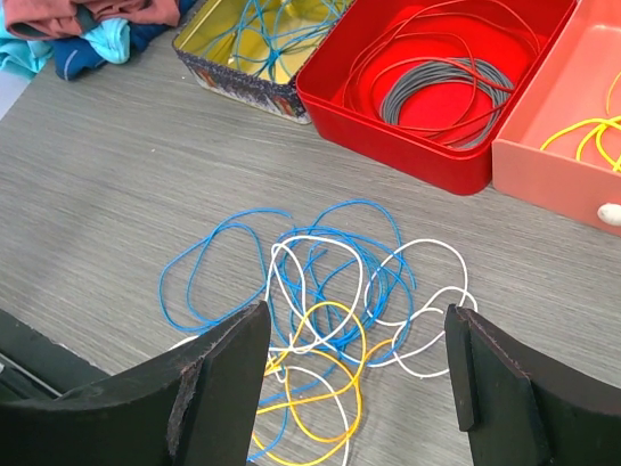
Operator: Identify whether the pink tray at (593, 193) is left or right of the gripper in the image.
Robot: Right for the pink tray at (593, 193).
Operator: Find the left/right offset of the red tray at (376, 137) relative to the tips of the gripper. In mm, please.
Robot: It's 10 mm right.
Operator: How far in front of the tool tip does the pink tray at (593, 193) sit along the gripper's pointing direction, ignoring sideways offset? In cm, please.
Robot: Estimated 15.2 cm.
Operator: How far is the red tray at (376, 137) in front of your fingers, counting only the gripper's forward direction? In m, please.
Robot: 0.235 m.
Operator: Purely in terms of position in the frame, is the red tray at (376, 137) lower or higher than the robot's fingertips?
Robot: In the frame, the red tray at (376, 137) appears higher than the robot's fingertips.
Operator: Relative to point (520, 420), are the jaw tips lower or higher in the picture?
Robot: In the picture, the jaw tips appear higher than point (520, 420).
